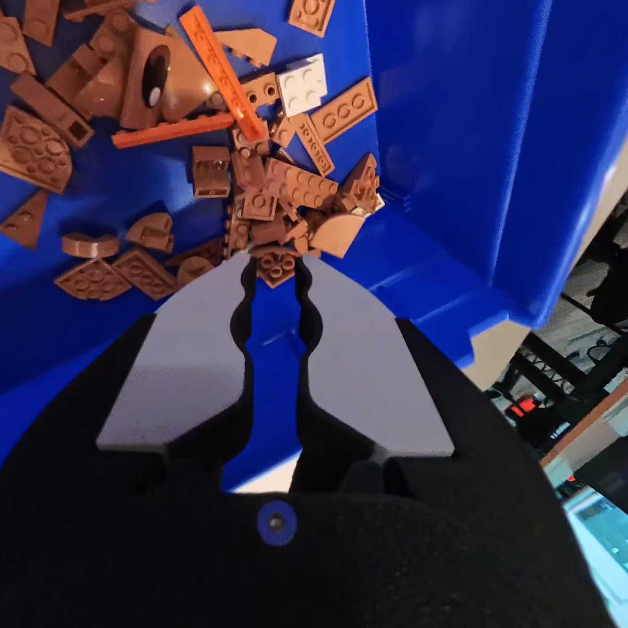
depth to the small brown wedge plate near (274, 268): 178 millimeters
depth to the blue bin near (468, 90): 119 millimeters
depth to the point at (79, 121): 107 millimeters
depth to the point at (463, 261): 176 millimeters
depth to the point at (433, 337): 162 millimeters
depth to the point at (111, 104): 108 millimeters
